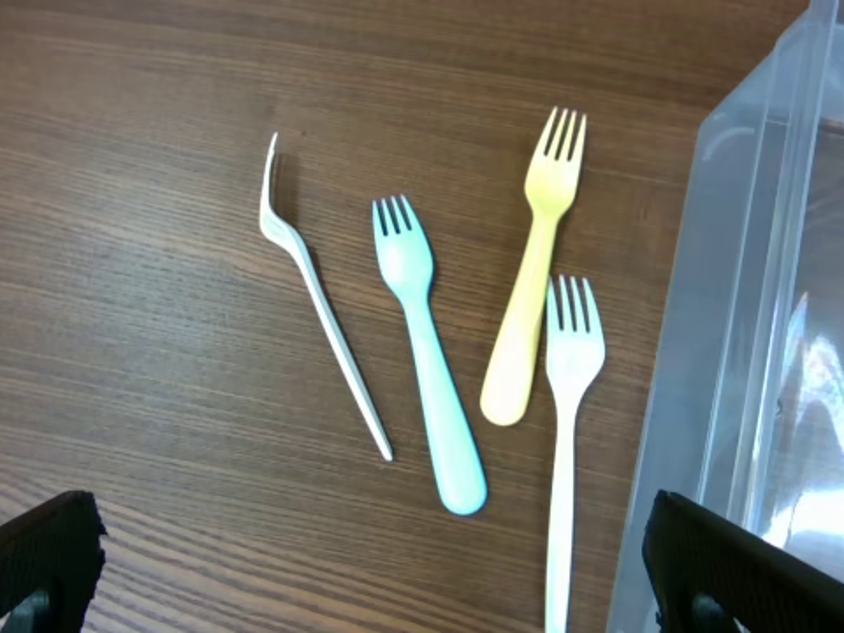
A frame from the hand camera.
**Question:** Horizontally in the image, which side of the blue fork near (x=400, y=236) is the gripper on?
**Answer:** left

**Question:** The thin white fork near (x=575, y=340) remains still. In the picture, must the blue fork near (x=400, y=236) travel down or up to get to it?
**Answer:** down

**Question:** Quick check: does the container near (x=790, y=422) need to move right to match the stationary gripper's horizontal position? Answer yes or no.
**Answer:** no

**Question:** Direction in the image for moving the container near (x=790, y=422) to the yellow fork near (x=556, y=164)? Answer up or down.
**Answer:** up

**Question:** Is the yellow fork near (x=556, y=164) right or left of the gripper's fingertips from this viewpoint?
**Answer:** right

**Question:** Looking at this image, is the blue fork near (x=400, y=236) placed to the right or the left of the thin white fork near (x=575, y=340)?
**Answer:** left

